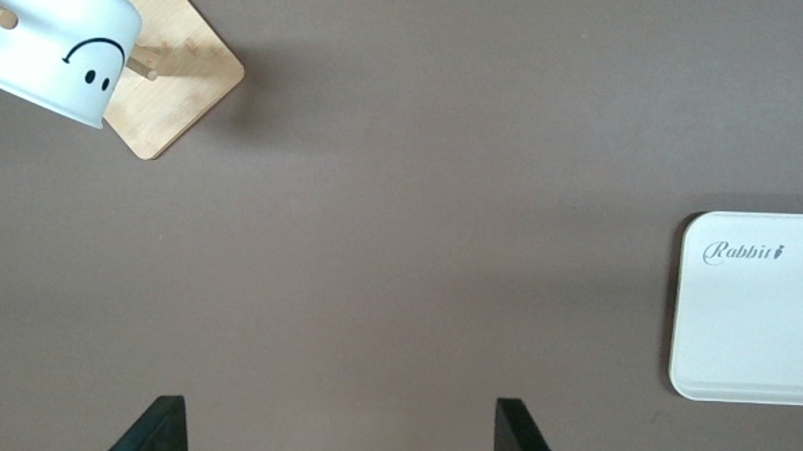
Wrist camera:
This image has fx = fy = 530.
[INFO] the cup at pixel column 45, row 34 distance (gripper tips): 30.0 centimeters
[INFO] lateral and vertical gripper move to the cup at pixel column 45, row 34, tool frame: left 18.9 centimeters, then up 16.5 centimeters
